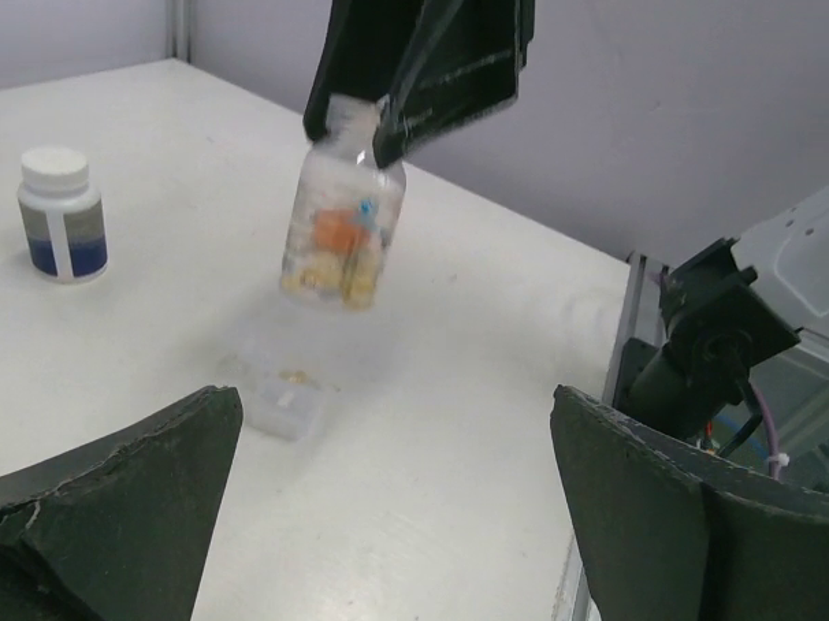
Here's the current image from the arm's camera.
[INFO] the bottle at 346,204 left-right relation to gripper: left
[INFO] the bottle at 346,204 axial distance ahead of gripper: 11.8cm
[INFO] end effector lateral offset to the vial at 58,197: 22.6cm left
